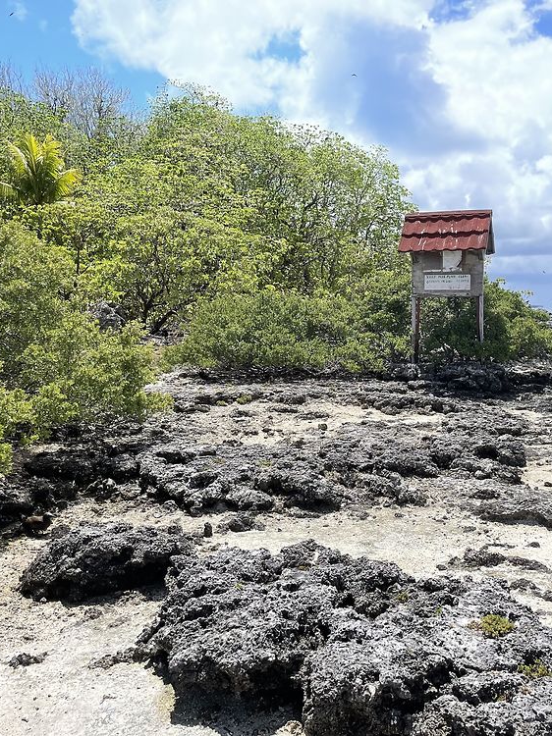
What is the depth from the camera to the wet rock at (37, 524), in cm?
766.0
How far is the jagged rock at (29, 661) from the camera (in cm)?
501.6
